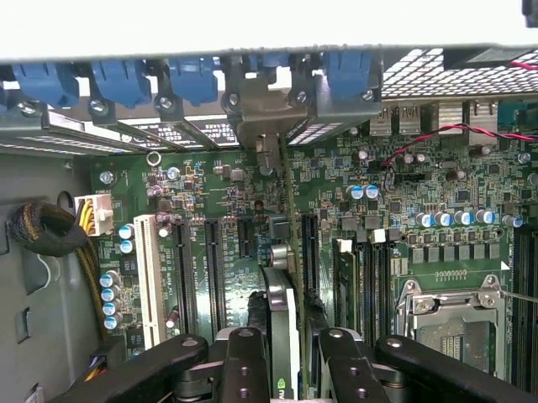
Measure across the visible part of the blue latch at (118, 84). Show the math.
Physical size ≈ 1.3 cm
Edge pixels: (97, 87), (148, 80)
Size in the image = sqrt((148 - 97)^2 + (87 - 80)^2) = 51 px
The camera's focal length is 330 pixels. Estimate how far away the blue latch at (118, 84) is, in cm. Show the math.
Distance from the camera = focal length * physical size / size in the image = 330 * 1.3 / 51 = 8.4 cm
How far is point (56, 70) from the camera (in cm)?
8.5
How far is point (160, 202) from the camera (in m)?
0.208
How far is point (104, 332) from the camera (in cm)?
21.2
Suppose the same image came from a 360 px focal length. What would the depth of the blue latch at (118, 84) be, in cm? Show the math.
Distance from the camera = focal length * physical size / size in the image = 360 * 1.3 / 51 = 9.2 cm
